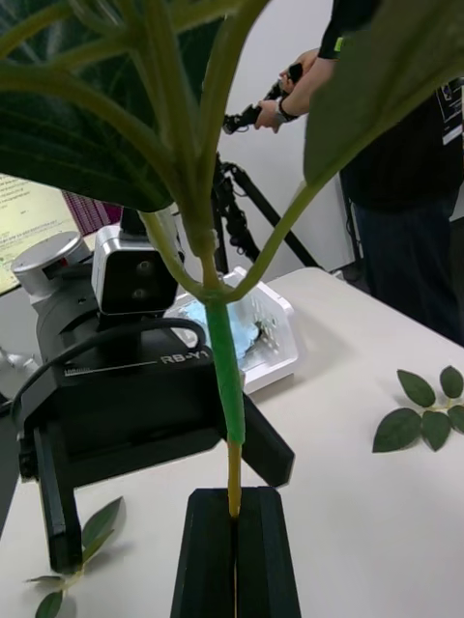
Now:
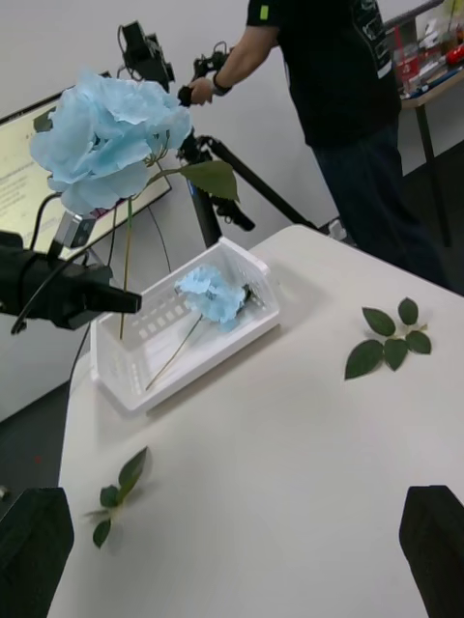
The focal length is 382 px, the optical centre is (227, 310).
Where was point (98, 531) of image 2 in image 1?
[44, 608]
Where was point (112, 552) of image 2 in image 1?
out of view
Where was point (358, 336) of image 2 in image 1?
[388, 401]
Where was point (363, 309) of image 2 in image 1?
[399, 372]
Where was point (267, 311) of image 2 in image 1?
[280, 355]
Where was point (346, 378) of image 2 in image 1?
[375, 450]
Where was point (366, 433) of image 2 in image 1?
[403, 527]
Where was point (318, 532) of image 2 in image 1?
out of view
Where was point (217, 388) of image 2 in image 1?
hidden
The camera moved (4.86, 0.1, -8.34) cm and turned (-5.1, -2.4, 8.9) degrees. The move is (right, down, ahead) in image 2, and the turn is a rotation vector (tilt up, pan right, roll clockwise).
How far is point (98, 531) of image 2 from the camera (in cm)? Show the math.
In image 1: (44, 608)
Lens distortion: too large to triangulate
Depth by eye: about 52.1 cm
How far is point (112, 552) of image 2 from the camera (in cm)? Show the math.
In image 1: out of view, so can't triangulate
Depth by eye: about 50.7 cm
